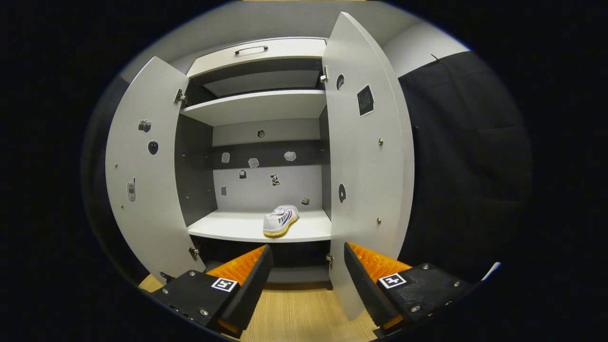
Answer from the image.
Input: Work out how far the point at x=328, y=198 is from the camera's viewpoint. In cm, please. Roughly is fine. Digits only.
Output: 52
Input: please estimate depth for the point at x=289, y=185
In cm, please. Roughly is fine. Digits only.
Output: 65
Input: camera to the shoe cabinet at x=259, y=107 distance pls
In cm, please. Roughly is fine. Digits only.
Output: 45
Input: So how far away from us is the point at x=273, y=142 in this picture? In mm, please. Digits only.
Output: 626
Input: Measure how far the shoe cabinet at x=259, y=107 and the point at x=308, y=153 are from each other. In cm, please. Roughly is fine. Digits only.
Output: 30
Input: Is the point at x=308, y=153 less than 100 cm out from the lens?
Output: Yes
